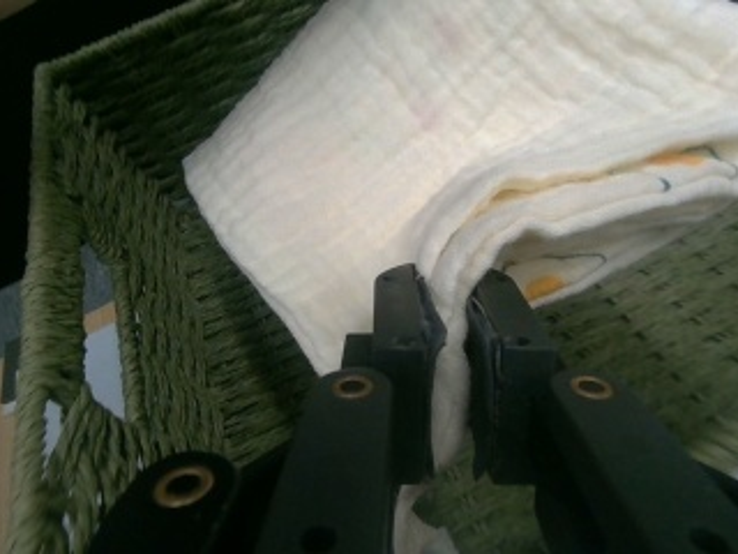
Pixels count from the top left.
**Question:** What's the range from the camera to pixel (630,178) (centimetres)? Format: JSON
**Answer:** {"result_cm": 9.4}

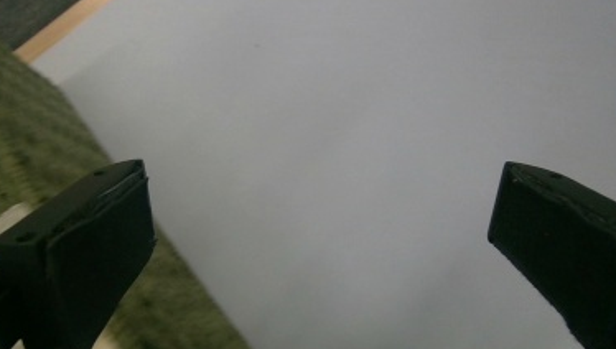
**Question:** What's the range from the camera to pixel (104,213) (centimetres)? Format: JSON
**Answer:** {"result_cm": 7.1}

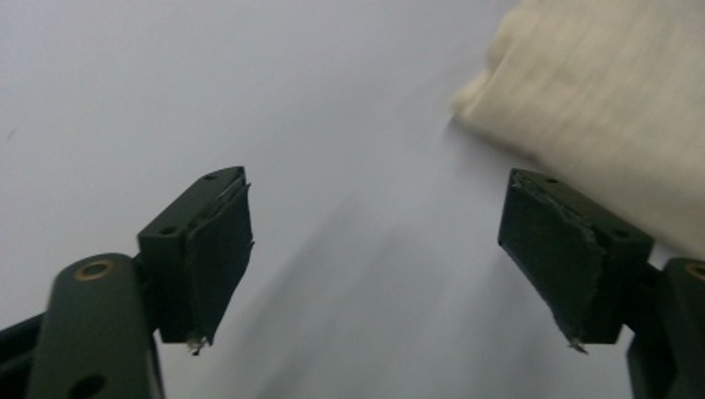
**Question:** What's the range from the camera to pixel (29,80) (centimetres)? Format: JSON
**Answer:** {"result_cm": 19.1}

